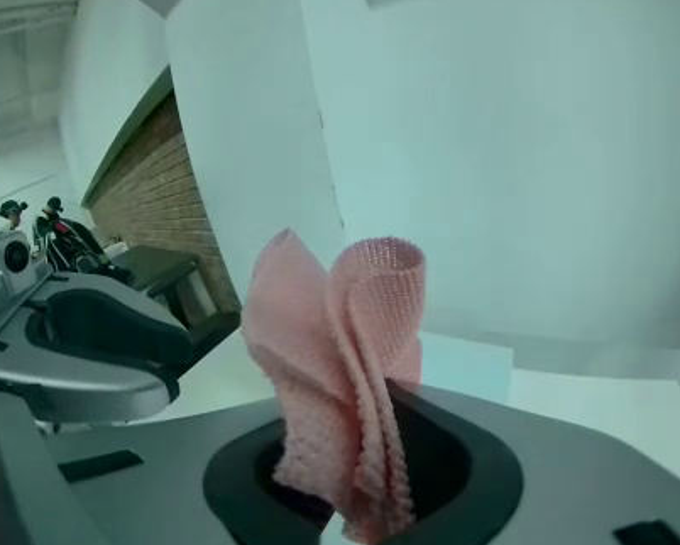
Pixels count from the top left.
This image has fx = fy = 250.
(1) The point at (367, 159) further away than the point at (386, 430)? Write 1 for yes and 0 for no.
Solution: 1
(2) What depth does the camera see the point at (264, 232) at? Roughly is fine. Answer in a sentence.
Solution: The point at (264, 232) lies at roughly 473 mm from the camera.
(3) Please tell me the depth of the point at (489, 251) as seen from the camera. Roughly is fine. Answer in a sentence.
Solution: The camera is separated from the point at (489, 251) by 420 mm.
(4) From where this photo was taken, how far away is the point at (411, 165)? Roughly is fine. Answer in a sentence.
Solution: The depth of the point at (411, 165) is 427 mm.
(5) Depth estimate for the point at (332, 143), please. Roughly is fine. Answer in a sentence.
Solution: The distance from the camera to the point at (332, 143) is 312 mm.
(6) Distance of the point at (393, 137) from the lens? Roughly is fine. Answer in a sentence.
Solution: Looking through the camera, the point at (393, 137) is about 420 mm away.
